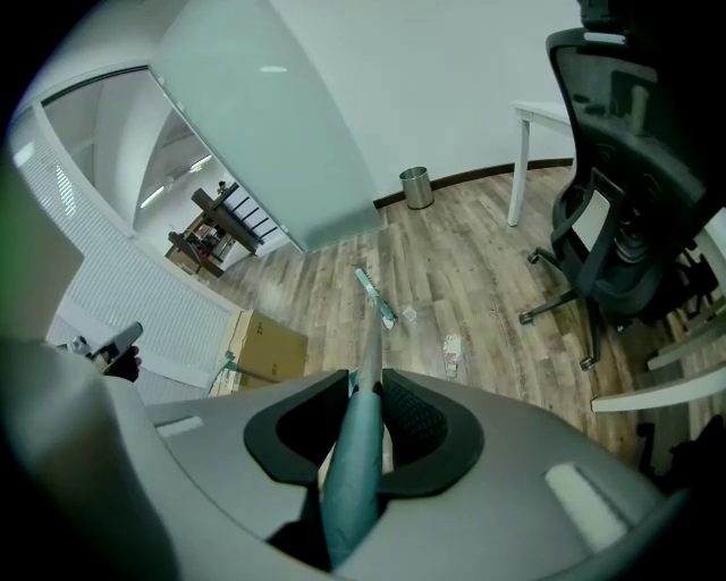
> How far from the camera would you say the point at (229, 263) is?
9.6 feet
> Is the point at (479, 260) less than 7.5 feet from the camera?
yes
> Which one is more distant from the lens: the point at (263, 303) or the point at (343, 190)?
the point at (263, 303)
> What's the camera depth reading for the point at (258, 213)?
6.2 feet
